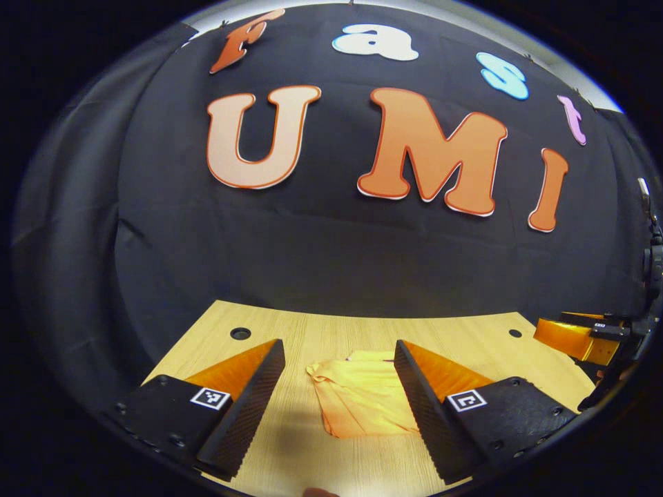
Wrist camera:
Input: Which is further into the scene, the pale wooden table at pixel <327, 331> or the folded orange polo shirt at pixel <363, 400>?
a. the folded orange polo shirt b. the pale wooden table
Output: b. the pale wooden table
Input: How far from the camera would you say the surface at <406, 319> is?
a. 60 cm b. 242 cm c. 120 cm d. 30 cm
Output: a. 60 cm
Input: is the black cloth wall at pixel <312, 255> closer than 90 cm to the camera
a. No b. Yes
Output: b. Yes
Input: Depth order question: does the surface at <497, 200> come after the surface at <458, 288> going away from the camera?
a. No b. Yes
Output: a. No
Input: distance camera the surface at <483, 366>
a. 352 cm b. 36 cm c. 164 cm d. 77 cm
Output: b. 36 cm
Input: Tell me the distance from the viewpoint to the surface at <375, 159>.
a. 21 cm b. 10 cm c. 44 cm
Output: c. 44 cm
